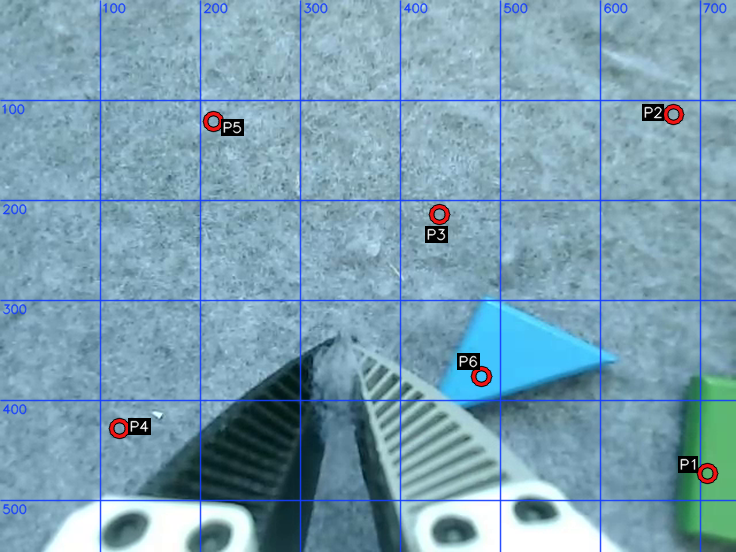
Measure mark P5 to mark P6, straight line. 4.4 inches
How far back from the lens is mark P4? 6.0 inches
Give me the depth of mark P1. 4.5 inches
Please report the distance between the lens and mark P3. 5.7 inches
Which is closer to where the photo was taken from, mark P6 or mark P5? Mark P6
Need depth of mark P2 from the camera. 5.4 inches
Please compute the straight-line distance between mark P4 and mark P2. 7.0 inches
